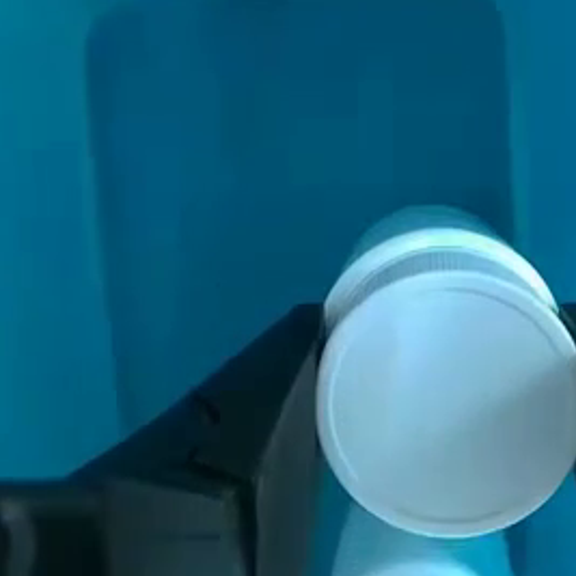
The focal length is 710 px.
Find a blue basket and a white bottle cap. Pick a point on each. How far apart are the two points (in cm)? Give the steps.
Blue basket: pixel (203, 44), depth ~ 17.8 cm
White bottle cap: pixel (451, 395), depth ~ 8.9 cm
Difference across the image ~ 8.7 cm
Depth difference = 17.8 - 8.9 = 8.9 cm
Total distance = sqrt(difference across the image**2 + depth difference**2) = sqrt(8.7**2 + 8.9**2) = 12.4 cm
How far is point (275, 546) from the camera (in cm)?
7.2
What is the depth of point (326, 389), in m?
0.089
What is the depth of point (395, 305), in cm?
8.8
